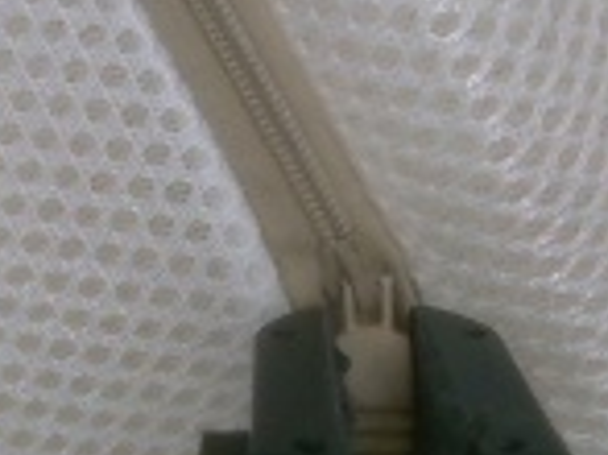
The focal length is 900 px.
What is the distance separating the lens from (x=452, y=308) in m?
0.098

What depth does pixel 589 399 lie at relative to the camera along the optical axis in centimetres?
11.1

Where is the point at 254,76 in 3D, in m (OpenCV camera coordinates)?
(-0.005, -0.015, 0.095)

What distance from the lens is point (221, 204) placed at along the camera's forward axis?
94 mm

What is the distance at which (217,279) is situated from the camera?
9.4 cm

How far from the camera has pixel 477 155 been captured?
109mm

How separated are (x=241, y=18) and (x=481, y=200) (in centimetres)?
3.2

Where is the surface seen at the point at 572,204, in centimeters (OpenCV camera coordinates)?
(3.4, -0.3, 11.7)

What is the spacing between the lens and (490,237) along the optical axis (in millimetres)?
101

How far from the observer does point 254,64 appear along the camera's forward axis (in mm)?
95

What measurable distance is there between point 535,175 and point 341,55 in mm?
34

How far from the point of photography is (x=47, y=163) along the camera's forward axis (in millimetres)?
94

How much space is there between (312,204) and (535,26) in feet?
0.138

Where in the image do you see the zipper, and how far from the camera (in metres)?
(237,72), 0.095 metres
